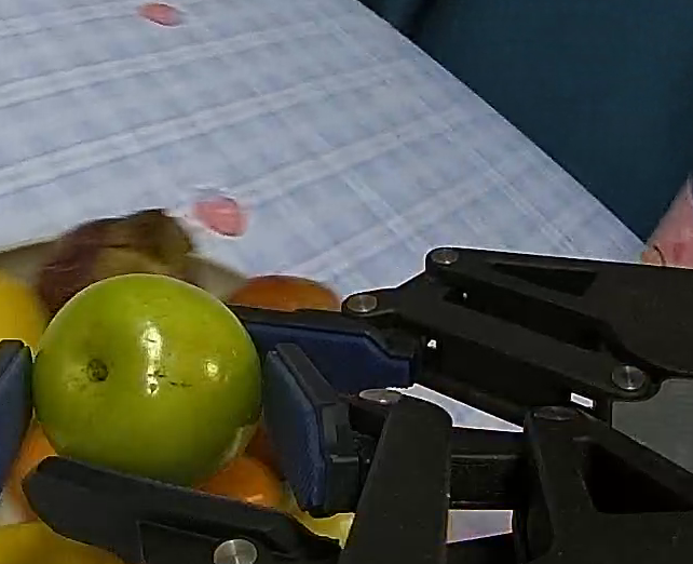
depth at pixel <477, 0> = 22.5 in
closer to camera (pixel <454, 350> vs pixel <496, 219>) = Pixel <454, 350>
farther item, pixel <134, 43> vs pixel <419, 21> = Pixel <419, 21>
est. distance pixel <134, 43> to pixel <419, 21> = 12.2 in
deeper of pixel <26, 401> and pixel <174, 180> = Pixel <174, 180>
